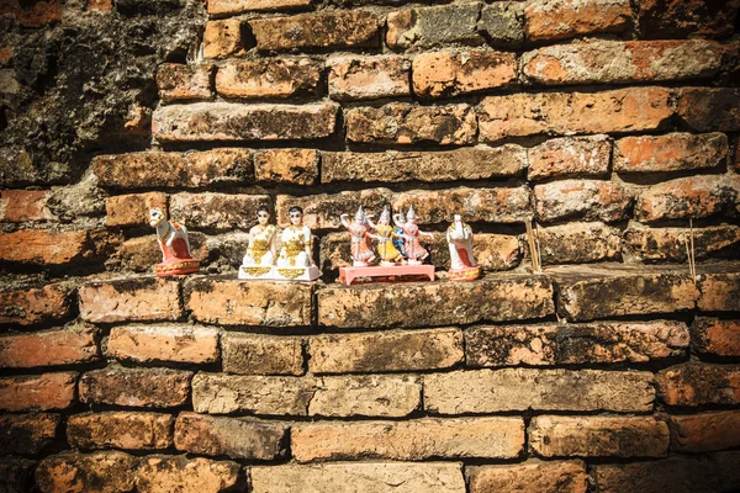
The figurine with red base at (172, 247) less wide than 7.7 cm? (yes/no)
yes
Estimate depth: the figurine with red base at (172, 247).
It's 83.6 cm away.
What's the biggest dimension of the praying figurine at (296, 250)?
9.3 cm, roughly.
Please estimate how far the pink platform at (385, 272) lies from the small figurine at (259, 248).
I'd say 16.2 cm.
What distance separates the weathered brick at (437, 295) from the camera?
I'd estimate 77.2 cm.
